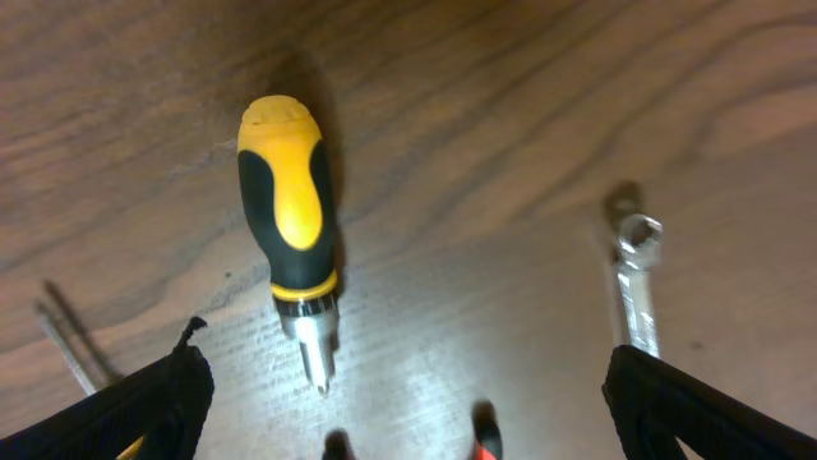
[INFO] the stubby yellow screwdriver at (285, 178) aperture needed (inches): 0.9
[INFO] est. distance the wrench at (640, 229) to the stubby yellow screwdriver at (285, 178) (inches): 5.6
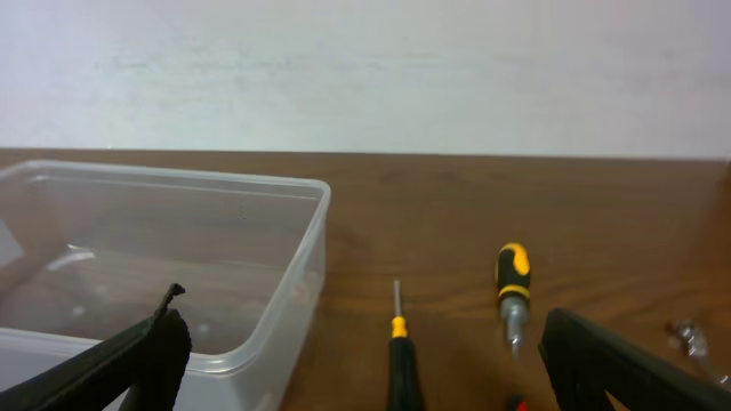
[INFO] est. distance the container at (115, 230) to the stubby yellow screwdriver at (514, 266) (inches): 15.1
